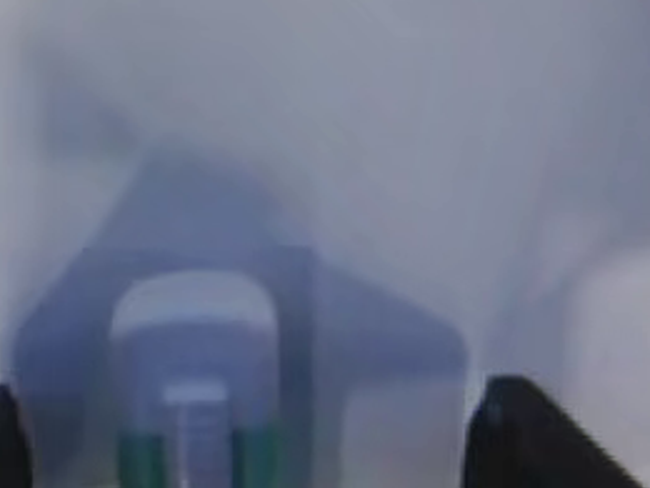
* **the surface at [461, 143] camera distance (mm):** 113
* **the surface at [98, 48] camera distance (mm):** 107
* **the surface at [276, 216] camera distance (mm):** 115
* **the surface at [148, 218] camera distance (mm):** 114
* **the surface at [198, 66] camera distance (mm):** 108
